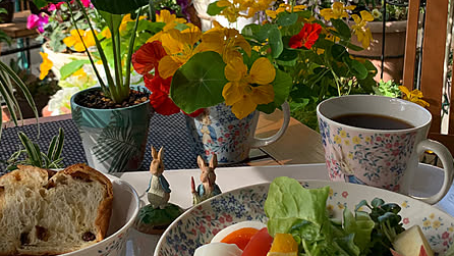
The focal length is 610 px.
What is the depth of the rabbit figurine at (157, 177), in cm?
68.5
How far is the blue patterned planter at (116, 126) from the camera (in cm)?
82.4
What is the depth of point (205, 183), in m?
0.692
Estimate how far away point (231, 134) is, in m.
0.882
